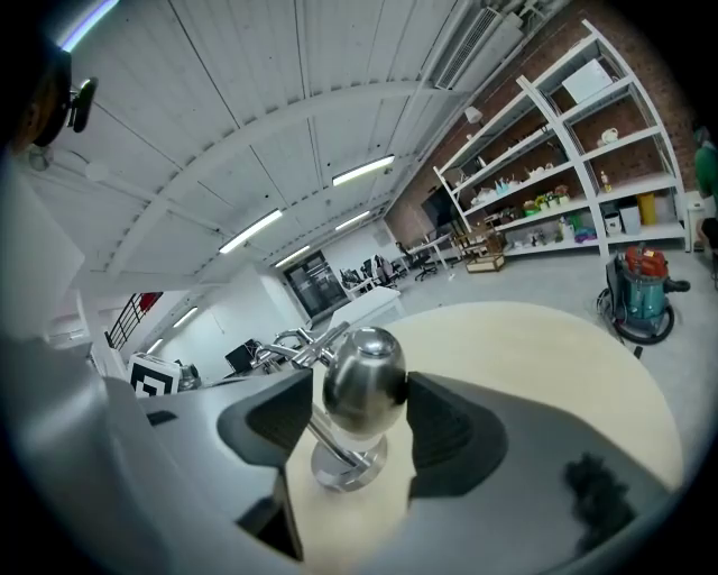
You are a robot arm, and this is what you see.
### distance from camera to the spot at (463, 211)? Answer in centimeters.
280.8cm

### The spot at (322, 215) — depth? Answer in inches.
180.1in

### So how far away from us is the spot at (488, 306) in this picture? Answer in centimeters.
46.8cm

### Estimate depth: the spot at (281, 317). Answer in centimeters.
441.6cm

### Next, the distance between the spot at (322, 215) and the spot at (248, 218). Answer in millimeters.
2292mm

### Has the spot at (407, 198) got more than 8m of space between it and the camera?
no

